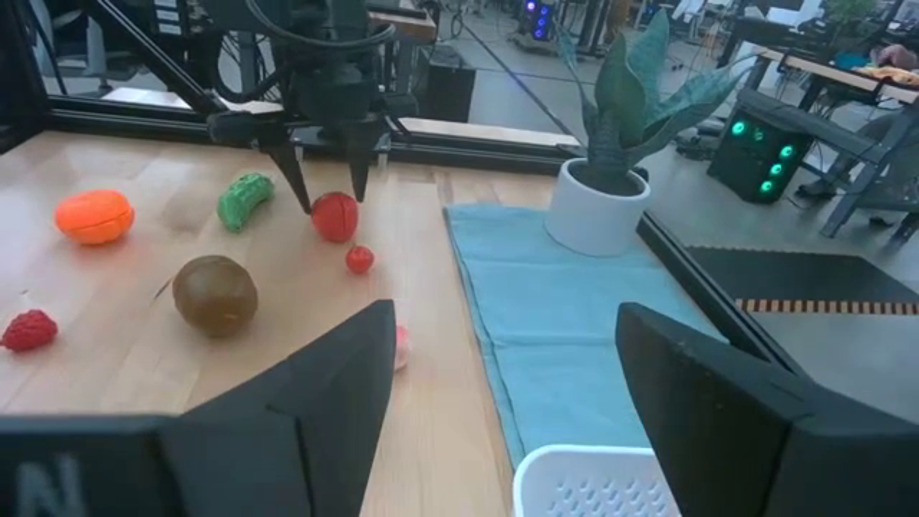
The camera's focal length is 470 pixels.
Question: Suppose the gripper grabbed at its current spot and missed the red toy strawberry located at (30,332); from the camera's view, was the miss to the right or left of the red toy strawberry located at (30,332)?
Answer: Right.

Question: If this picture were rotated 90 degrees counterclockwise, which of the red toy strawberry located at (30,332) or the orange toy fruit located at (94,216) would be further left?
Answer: The orange toy fruit.

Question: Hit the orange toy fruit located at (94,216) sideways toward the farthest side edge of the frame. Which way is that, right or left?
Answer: Right.

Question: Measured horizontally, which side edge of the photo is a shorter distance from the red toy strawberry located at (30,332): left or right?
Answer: Left.

